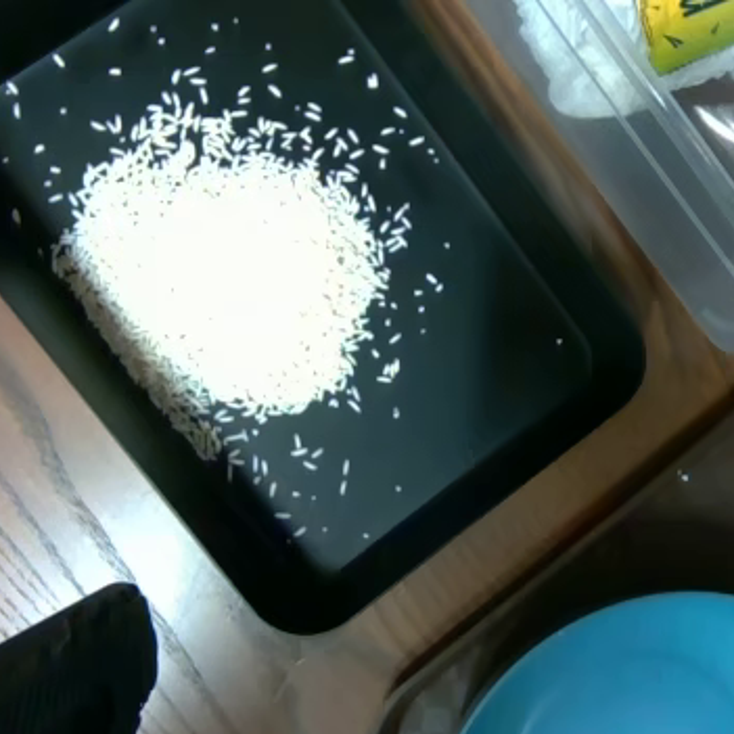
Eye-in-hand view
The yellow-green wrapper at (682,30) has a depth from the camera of 274 mm.
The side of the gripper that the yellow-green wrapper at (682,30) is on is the right.
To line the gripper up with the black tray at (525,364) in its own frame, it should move 28 mm right and 58 mm down.
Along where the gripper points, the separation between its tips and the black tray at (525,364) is 209 mm.
